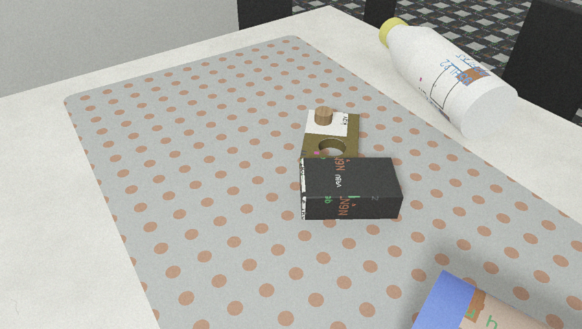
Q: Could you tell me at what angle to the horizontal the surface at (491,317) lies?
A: 6 deg
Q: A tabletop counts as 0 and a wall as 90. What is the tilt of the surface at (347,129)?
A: 0 deg
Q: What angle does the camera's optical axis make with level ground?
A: 42 deg
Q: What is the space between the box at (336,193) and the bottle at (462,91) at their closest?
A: 75 mm
